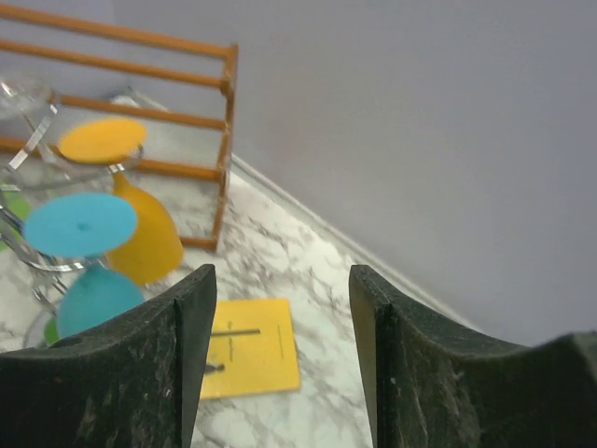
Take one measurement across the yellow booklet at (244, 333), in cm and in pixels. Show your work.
Physical size ≈ 14.5 cm
Opposite edges: (241, 300), (251, 394)
Size in the image = √((251 - 241)² + (394 - 300)²) = 95 px
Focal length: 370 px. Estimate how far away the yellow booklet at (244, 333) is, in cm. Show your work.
Distance from the camera = focal length · physical size / size in the image = 370 · 14.5 / 95 = 56.5 cm
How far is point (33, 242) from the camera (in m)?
0.251
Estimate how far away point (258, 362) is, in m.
0.553
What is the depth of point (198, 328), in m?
0.119
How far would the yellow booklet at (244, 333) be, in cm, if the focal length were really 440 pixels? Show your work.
Distance from the camera = focal length · physical size / size in the image = 440 · 14.5 / 95 = 67.2 cm
